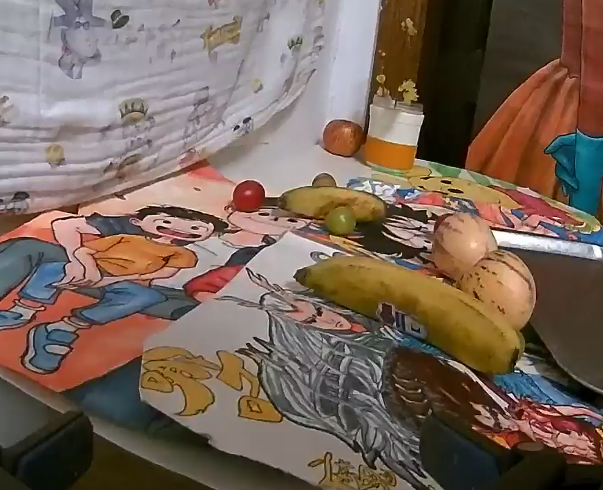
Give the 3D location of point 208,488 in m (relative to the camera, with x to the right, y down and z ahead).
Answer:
(-0.032, 0.085, 0.164)

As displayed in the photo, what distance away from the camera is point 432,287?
280 mm

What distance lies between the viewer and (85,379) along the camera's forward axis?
0.198 metres

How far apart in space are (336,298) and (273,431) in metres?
0.141

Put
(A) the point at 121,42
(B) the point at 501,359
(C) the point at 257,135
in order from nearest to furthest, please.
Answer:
(B) the point at 501,359 → (A) the point at 121,42 → (C) the point at 257,135

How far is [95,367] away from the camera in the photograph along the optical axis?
20.8 centimetres

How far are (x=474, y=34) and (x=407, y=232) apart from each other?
67.7 centimetres

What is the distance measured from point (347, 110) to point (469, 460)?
82.7 centimetres

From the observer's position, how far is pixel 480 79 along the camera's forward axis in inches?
38.51

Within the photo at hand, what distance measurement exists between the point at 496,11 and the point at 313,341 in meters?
0.937

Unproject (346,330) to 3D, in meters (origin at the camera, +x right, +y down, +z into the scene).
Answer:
(0.025, 0.047, 0.284)

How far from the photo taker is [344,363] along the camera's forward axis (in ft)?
0.794

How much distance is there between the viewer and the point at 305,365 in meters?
0.231

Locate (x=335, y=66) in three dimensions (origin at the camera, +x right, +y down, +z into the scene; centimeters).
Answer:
(6.3, -31.4, 86.6)

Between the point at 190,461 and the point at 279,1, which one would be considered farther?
the point at 279,1

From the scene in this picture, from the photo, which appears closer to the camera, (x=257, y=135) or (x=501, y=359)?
(x=501, y=359)

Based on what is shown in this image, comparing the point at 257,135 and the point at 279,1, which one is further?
the point at 257,135

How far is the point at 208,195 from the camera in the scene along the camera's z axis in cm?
49.6

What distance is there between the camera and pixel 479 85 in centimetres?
98.3

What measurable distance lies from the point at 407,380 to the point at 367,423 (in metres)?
0.047

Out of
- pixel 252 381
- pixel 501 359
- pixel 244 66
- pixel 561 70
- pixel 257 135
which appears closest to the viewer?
pixel 252 381

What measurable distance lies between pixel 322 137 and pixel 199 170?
39.0 cm

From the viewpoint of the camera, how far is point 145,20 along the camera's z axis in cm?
35.8
